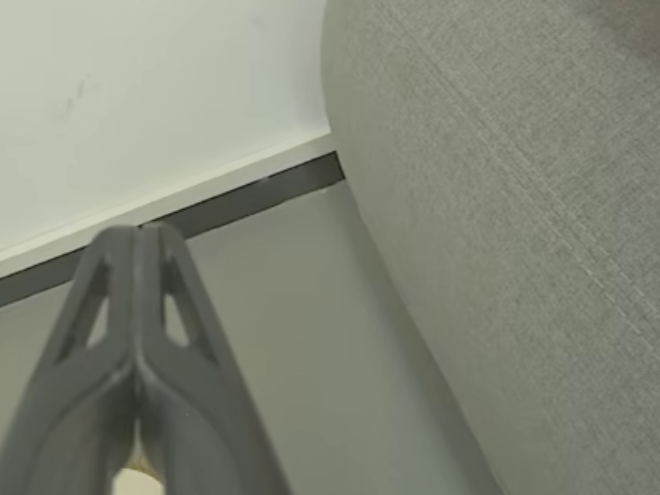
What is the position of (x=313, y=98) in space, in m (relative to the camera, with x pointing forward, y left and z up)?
(0.734, 0.018, 0.142)

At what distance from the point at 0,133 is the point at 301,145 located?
29.0 centimetres

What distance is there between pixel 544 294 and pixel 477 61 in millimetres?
115

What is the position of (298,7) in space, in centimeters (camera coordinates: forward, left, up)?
(66.7, 2.9, 20.9)

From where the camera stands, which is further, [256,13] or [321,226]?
[321,226]

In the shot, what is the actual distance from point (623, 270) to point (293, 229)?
1.720 feet

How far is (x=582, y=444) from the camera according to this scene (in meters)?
0.29

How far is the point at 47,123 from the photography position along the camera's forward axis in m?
0.68

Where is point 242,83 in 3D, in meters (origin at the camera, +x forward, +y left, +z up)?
(0.702, 0.082, 0.152)

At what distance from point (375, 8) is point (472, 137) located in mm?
126

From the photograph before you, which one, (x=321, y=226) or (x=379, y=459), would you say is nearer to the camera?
(x=379, y=459)

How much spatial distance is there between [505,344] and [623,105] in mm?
103

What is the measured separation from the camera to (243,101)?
716mm

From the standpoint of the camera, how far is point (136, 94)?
681 mm

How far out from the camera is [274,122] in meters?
0.74

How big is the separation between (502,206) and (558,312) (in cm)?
5.2

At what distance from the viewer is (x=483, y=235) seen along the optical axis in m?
0.34

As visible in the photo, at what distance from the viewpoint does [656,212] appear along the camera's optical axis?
0.28 metres

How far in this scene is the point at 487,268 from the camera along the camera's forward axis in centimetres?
33.9

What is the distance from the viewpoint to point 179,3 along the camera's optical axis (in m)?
0.64
